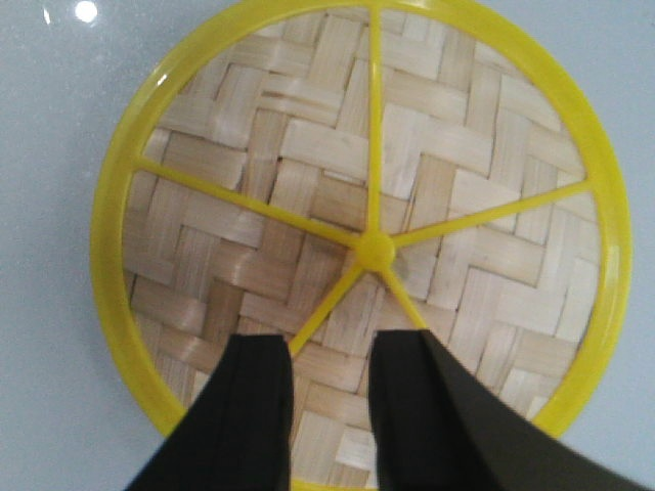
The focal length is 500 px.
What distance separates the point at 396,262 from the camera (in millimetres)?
185

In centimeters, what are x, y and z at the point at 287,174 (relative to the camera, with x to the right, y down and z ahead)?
(-1.4, -2.2, 18.9)

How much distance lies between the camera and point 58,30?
0.725ft

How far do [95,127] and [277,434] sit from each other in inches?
7.31

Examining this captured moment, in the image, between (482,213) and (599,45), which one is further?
(599,45)

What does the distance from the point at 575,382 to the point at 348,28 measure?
0.170 meters

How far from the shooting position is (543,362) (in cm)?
20.3

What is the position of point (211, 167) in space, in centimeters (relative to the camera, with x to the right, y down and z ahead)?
(-4.3, -2.6, 19.3)

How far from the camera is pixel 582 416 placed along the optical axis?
0.754 feet

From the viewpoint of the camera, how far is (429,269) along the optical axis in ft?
0.616

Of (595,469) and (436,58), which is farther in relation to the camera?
(436,58)

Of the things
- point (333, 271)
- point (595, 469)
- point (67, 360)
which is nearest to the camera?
point (595, 469)

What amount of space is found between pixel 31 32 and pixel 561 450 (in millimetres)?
249

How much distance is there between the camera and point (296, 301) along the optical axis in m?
0.188

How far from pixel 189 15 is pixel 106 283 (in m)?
0.121

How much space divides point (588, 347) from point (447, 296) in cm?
6.8

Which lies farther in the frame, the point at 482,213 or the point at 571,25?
the point at 571,25

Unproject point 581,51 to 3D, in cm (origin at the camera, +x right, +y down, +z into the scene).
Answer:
(11.7, -8.3, 23.1)

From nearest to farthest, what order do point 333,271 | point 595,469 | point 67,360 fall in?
point 595,469
point 333,271
point 67,360

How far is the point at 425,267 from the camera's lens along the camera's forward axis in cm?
18.7

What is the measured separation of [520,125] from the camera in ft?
0.661

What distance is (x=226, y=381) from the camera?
0.093 metres
